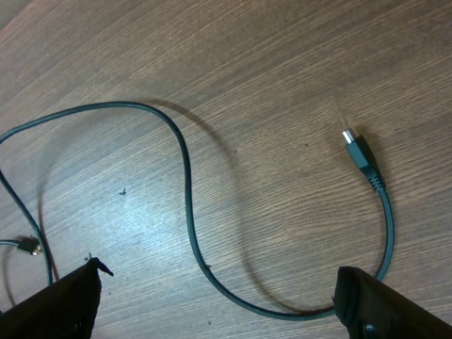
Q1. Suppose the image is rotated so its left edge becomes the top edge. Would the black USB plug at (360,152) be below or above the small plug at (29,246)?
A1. below

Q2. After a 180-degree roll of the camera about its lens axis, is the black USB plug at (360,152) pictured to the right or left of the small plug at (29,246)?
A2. left

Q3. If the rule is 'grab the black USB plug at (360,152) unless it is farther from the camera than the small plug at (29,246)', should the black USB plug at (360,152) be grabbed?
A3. yes

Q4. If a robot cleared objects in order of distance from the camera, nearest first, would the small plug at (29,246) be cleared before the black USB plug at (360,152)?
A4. no

